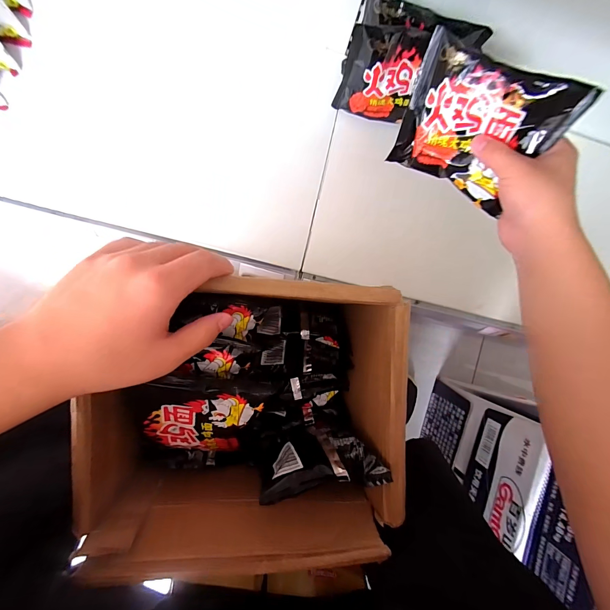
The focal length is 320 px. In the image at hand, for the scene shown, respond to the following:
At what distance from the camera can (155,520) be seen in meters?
0.29

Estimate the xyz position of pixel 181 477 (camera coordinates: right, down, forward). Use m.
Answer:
(-0.139, 0.195, 0.353)

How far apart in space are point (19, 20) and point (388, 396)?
26.22 inches

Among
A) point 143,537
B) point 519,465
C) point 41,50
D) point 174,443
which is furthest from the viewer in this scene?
point 41,50

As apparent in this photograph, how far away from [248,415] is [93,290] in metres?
0.17

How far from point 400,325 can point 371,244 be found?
352 millimetres

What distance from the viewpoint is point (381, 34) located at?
0.39 metres

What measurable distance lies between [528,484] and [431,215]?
422 mm

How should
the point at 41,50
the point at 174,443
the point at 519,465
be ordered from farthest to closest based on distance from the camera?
the point at 41,50 → the point at 519,465 → the point at 174,443

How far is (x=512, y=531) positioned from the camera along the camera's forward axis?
39.8cm

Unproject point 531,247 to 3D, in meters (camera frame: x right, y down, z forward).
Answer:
(0.216, -0.054, 0.307)

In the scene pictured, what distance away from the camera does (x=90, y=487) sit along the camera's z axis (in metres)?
0.27

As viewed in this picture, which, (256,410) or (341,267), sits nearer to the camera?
(256,410)

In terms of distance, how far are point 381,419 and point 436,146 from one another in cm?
30.2

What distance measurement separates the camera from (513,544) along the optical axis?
1.285ft

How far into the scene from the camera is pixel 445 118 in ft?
1.14

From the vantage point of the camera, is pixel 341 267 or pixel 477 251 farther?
pixel 341 267

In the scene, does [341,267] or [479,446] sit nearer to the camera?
[479,446]

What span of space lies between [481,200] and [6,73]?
0.64m

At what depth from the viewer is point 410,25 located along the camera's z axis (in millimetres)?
398

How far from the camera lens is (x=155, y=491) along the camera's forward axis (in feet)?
1.06

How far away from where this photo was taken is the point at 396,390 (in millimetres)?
296

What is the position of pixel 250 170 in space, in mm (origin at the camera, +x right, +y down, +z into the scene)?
(-97, -238, 581)
